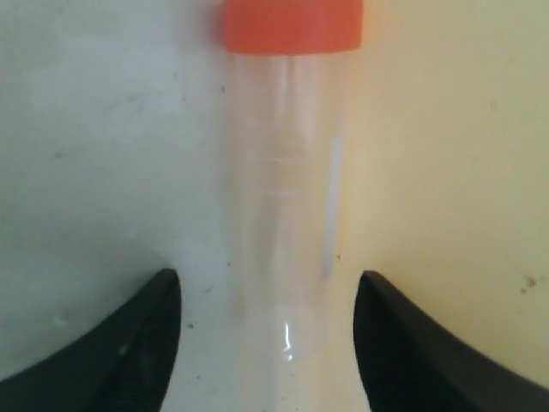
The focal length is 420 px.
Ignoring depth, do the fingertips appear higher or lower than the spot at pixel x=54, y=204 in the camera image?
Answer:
lower
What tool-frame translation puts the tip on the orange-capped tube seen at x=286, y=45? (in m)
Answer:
right 0.004 / up 0.069 / back 0.004
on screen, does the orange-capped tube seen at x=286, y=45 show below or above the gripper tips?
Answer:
above
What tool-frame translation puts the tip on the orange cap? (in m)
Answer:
left 0.003 / up 0.073 / back 0.003
